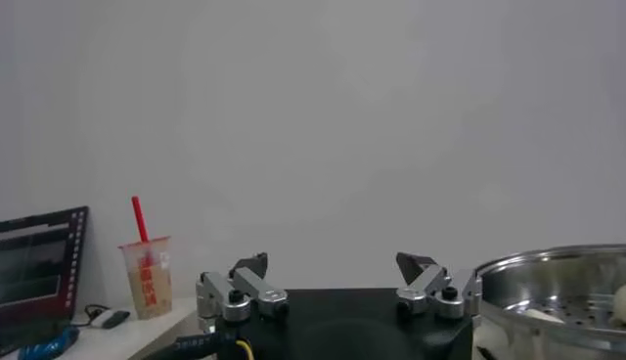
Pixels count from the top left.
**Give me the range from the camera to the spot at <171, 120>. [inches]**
28.3 in

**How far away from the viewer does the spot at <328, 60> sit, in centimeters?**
68.2 cm

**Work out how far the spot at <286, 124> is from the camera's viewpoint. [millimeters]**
692 mm

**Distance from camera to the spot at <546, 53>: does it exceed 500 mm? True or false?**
true

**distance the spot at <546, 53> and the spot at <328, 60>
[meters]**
0.438 m

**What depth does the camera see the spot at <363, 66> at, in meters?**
0.674 m

